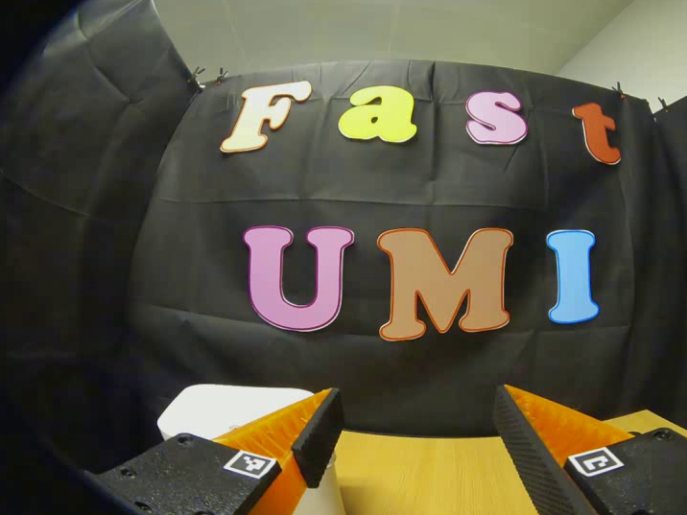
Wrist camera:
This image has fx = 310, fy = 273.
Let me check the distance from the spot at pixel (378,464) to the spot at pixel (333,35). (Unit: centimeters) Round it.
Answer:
254
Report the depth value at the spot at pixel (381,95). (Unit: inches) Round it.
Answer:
31
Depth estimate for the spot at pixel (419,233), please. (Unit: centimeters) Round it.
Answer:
69
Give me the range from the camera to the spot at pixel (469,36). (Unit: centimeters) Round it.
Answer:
142
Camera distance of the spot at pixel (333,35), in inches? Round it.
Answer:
64
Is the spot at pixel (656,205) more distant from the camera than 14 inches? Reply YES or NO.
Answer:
YES
